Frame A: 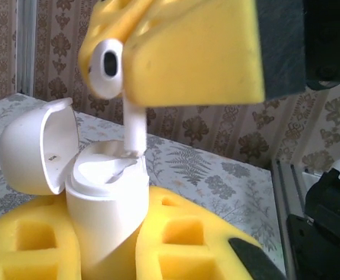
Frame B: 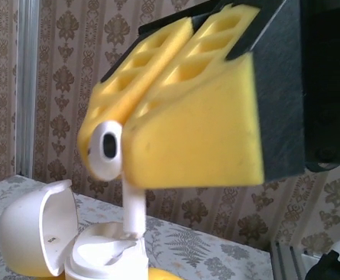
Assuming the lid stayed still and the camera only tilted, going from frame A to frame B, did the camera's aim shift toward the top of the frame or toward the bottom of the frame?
Toward the top of the frame
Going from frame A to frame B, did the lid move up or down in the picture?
Down
